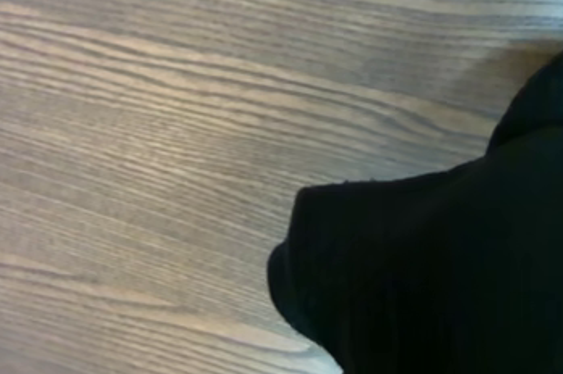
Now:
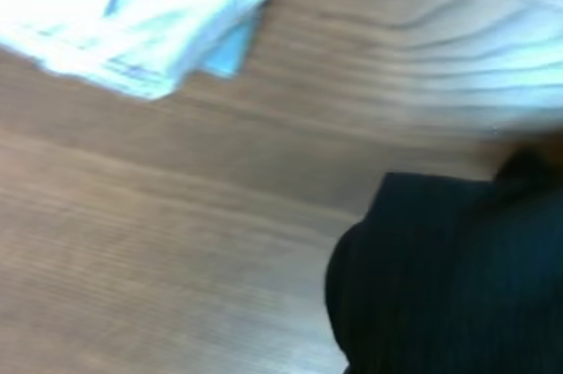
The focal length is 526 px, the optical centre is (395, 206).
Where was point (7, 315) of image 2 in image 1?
[80, 199]
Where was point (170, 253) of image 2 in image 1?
[213, 138]
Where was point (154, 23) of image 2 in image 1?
out of view
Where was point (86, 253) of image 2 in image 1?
[139, 140]
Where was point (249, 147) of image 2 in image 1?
[279, 24]
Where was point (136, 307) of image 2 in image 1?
[187, 191]
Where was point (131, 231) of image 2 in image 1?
[176, 116]
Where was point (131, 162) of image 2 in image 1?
[170, 45]
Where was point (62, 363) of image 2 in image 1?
[129, 244]
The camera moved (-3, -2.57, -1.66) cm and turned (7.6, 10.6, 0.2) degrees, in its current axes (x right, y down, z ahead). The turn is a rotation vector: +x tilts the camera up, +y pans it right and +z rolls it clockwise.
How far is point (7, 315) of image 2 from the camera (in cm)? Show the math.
In image 1: (80, 199)
Lens distortion: too large to triangulate
Depth by eye ≈ 29.9 cm
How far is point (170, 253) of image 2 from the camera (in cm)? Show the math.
In image 1: (213, 138)
Lens distortion: small
Without the rotation = (213, 138) rotated by (-7.6, -10.6, -0.2) degrees = (97, 206)
Disparity in x = 97 − 170 = -73 px
Pixels from centre = 97 − 395 = -298 px
Depth = (focal length × move right − pixels from centre × move ahead) / disparity = (526 × (-3) − (-298) × (-1.66)) / (-73) = (-1578 − 494.68) / (-73) = -2072.68 / (-73) = 28.4 cm
